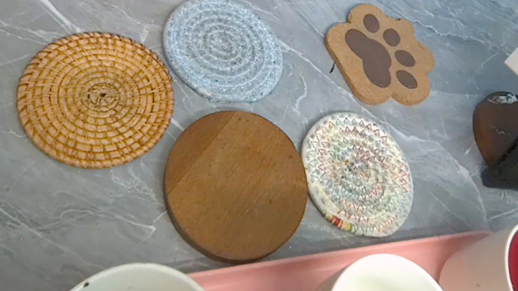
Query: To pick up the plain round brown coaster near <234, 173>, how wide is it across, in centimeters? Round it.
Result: 11 centimeters
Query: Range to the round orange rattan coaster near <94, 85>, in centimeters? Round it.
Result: 34 centimeters
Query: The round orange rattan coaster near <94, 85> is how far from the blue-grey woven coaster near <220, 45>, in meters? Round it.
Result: 0.11 meters
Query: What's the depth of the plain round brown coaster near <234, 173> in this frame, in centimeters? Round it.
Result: 34 centimeters
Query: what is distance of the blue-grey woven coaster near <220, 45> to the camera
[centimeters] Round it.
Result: 41 centimeters
